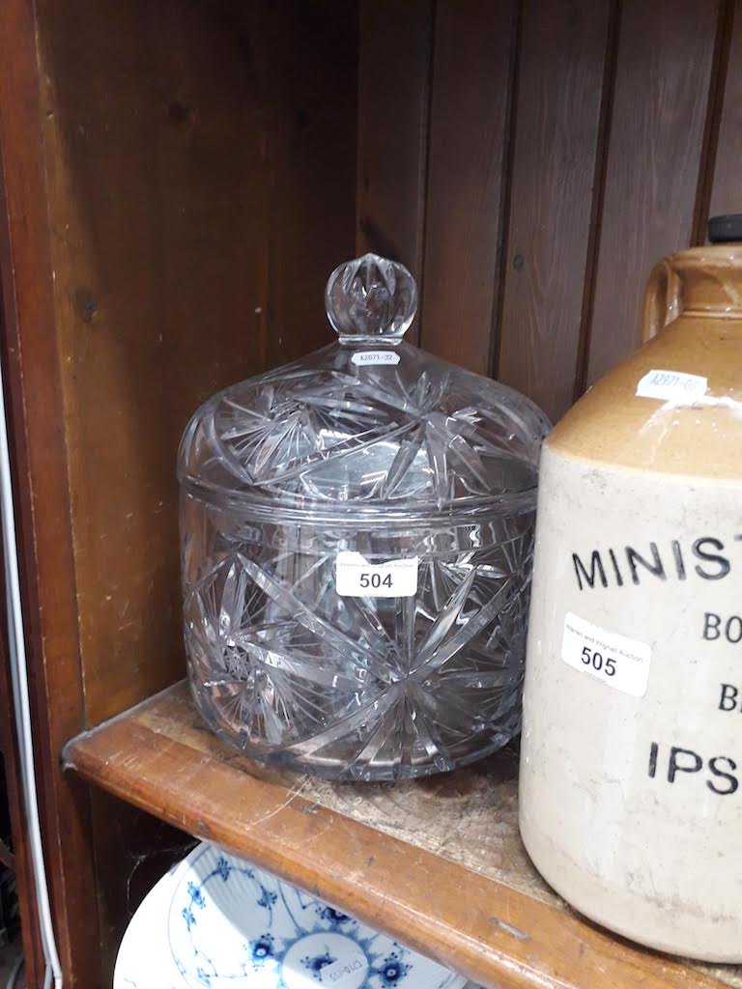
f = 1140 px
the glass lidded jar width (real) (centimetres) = 17
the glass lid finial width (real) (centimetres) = 5
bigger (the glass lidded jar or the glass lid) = glass lidded jar
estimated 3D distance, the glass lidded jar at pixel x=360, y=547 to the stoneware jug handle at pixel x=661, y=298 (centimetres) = 17
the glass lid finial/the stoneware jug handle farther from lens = glass lid finial
